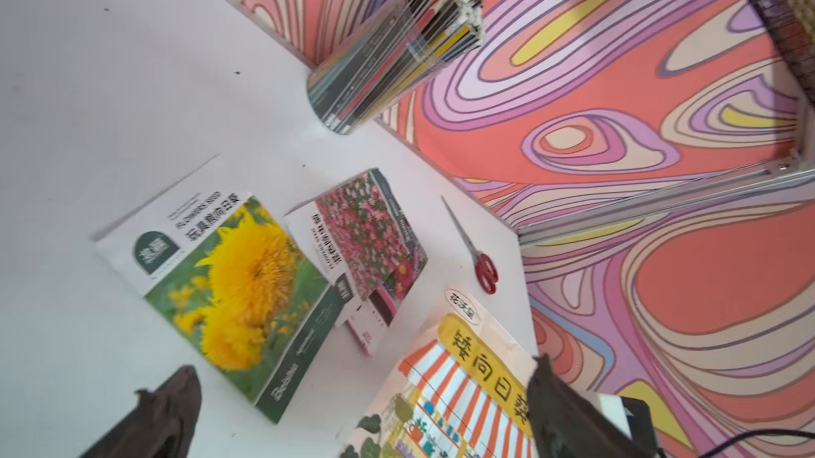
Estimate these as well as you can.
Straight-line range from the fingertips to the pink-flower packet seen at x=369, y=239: 29.4 centimeters.
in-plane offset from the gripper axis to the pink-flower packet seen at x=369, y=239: Right: 1.3 centimeters; down: 12.9 centimeters.
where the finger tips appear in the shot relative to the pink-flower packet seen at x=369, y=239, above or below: Below.
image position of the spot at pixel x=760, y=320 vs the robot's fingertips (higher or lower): Higher.
